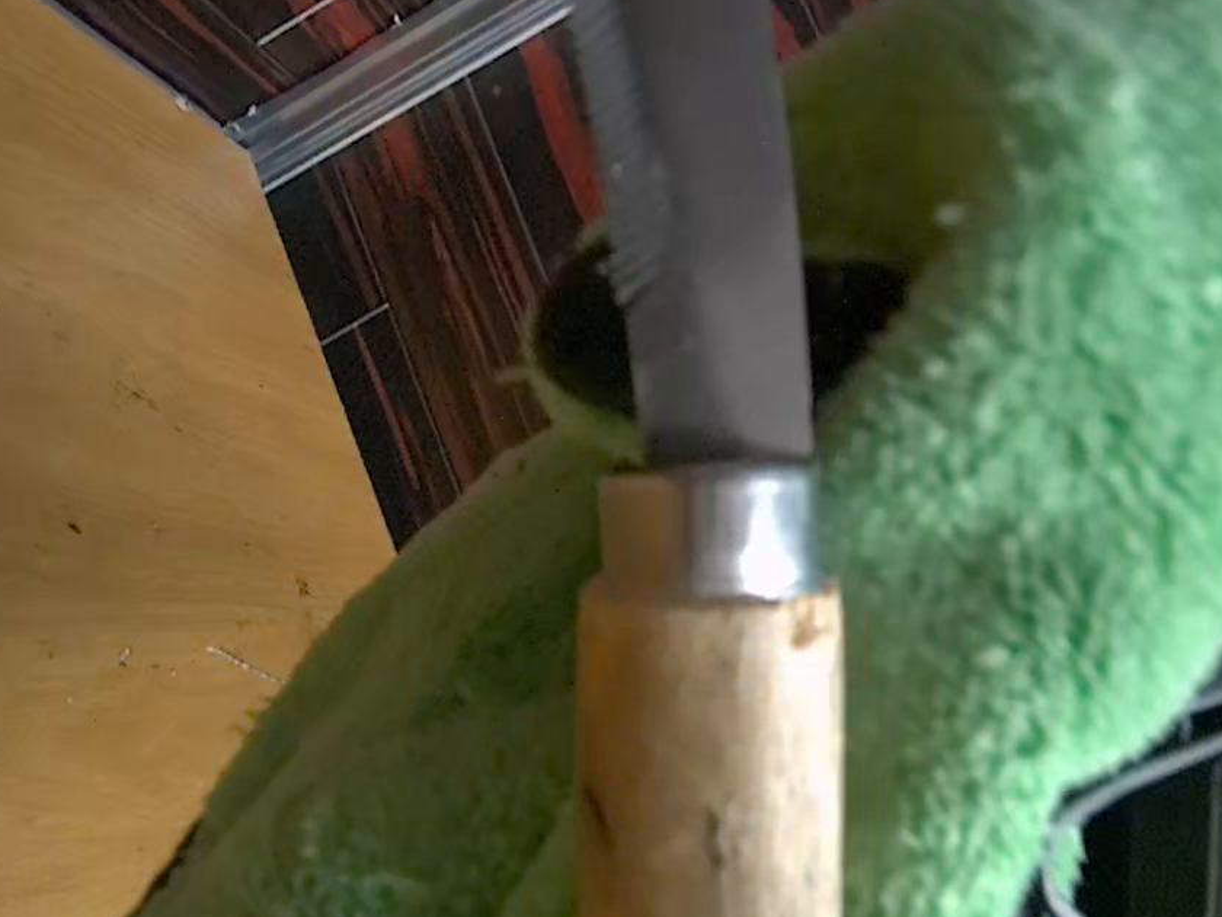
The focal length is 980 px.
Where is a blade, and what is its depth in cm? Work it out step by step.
Pixel: (678, 166)
Edge pixels: (585, 94), (773, 52)
Size in pixels = sqrt((773 - 585)^2 + (94 - 52)^2) = 193 px
Real size: about 1.2 cm
Distance = focal length * real size / size in pixels = 980 * 1.2 / 193 = 6.1 cm
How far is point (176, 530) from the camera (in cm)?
42.8
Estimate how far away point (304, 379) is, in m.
0.59
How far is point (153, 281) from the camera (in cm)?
48.4
